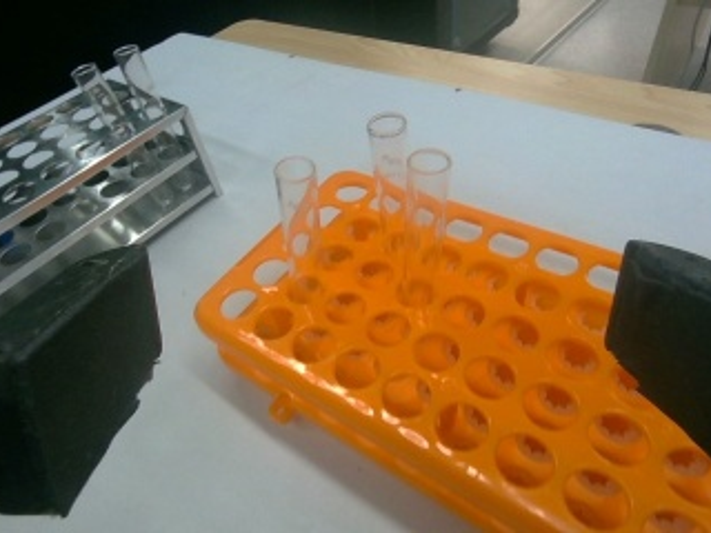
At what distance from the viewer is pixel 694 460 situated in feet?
0.50

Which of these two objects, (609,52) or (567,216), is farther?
(609,52)

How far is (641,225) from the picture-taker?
283 millimetres

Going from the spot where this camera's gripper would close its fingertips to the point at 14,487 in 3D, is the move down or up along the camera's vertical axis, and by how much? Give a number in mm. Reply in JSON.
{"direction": "down", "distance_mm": 20}

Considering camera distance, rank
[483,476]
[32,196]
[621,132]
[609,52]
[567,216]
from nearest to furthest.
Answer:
[483,476] → [32,196] → [567,216] → [621,132] → [609,52]

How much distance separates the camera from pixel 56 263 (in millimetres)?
293

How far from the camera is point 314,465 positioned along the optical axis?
21.4cm

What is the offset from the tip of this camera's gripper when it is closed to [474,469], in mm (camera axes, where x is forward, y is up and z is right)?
(44, -58, 32)

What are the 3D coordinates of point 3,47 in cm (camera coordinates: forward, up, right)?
(73.8, 34.2, -55.0)

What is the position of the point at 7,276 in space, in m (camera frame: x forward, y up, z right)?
(0.266, -0.006, -0.196)

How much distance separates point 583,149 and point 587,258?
160 millimetres

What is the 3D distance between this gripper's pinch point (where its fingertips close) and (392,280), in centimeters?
10.5

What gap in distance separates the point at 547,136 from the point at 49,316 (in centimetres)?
35.6

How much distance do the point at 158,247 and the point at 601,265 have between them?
0.27 m

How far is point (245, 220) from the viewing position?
0.34 meters

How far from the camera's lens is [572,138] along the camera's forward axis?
1.141ft

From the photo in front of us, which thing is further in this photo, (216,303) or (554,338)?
(216,303)

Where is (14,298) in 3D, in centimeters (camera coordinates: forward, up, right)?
(28.0, -1.9, -20.2)

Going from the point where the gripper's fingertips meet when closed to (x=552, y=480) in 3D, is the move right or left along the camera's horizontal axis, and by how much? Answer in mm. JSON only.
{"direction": "right", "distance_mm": 55}

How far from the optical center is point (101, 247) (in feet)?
1.01

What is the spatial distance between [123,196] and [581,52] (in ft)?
6.54

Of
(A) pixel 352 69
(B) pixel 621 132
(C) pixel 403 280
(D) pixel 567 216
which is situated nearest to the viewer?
(C) pixel 403 280

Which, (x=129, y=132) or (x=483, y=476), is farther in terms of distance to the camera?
(x=129, y=132)

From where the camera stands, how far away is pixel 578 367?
17.9cm

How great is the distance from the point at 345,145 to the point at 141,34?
2.418 feet

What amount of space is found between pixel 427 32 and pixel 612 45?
2.786 ft

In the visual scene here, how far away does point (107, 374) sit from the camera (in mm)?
72
